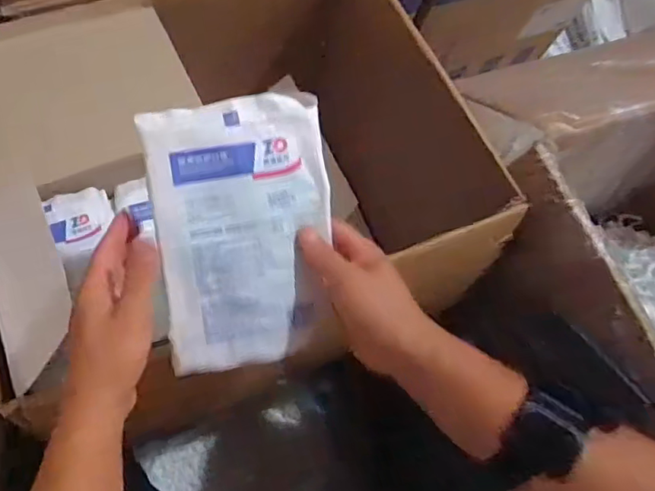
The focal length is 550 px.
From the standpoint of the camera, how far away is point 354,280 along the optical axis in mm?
384

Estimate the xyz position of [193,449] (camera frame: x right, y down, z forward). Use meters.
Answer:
(-0.234, 0.347, 0.922)

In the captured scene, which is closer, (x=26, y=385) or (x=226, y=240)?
(x=226, y=240)

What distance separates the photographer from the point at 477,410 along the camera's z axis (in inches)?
14.29

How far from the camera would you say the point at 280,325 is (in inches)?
16.11

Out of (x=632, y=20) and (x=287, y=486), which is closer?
(x=287, y=486)

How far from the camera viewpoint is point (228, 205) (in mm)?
383

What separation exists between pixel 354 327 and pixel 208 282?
0.11 metres

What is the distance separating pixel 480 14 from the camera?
1146mm

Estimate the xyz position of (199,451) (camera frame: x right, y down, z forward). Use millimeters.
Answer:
(-224, 351, 927)

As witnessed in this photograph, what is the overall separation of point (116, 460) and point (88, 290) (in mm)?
109

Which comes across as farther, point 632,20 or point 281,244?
point 632,20

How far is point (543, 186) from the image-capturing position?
639mm

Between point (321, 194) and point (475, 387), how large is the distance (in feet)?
0.53

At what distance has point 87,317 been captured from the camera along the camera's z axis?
335mm

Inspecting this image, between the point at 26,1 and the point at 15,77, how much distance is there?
9.8 centimetres

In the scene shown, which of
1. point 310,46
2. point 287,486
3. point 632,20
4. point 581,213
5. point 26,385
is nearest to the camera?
point 26,385

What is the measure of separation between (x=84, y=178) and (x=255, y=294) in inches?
11.46

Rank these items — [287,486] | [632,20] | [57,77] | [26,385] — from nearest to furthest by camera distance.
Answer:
[26,385] < [57,77] < [287,486] < [632,20]

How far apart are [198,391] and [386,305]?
26.27 inches

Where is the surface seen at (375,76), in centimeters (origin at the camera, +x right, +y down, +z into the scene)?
(5.9, -23.0, 74.9)

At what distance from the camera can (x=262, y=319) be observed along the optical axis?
15.94 inches

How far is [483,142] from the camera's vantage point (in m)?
0.64
